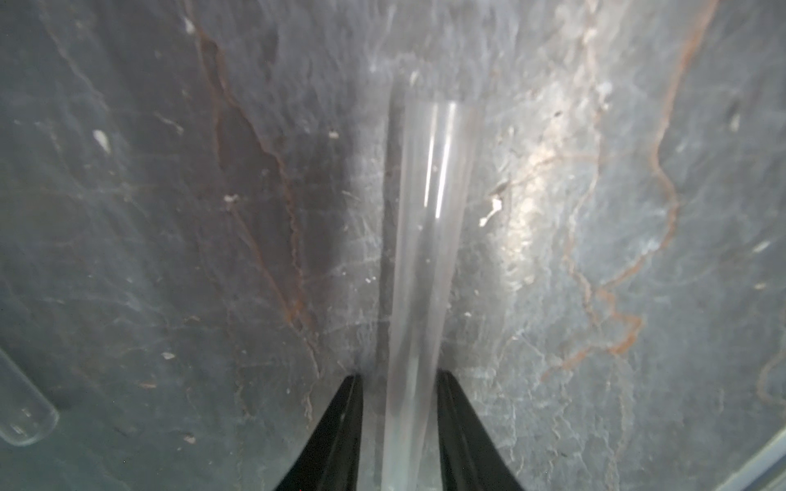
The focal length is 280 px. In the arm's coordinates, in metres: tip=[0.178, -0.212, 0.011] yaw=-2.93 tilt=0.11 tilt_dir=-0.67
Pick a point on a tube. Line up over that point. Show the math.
Tube: pixel (421, 251)
Where the gripper would land: (398, 393)
Offset right in the image ≈ 0.007 m
Offset up in the image ≈ 0.052 m
Image right, in the arm's axes = (cos(yaw), sin(yaw)) = (cos(-2.93), sin(-2.93)) = (-0.978, -0.210)
Image up, in the arm's axes = (-sin(yaw), cos(yaw)) = (0.210, -0.978)
Move = offset right × image right + offset up × image up = 0.007 × (-0.978, -0.210) + 0.052 × (0.210, -0.978) = (0.004, -0.052) m
Goal = tip + move = (0.178, -0.212) + (0.004, -0.052) = (0.182, -0.264) m
Length of the move = √(0.004² + (-0.052)²) = 0.052 m
Lined up already (within 0.02 m)? 0.052 ≥ 0.02, so no
